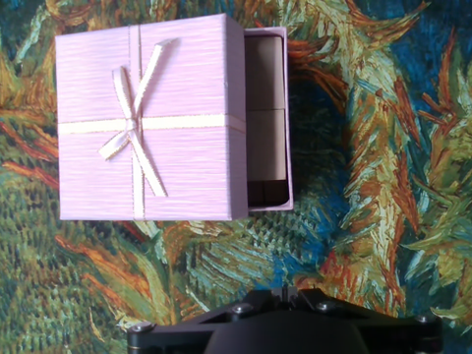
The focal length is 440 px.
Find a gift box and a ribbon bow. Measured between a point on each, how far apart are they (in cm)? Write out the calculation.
Gift box: pixel (173, 85), depth ~ 33.4 cm
Ribbon bow: pixel (127, 137), depth ~ 34.5 cm
Offset across the image ~ 5.4 cm
Depth offset = 34.5 - 33.4 = 1.1 cm
Total distance = sqrt(offset across the image**2 + depth offset**2) = sqrt(5.4**2 + 1.1**2) = 5.5 cm
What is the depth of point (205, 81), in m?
0.327
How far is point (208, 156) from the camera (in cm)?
32.8
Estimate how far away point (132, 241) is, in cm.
42.8
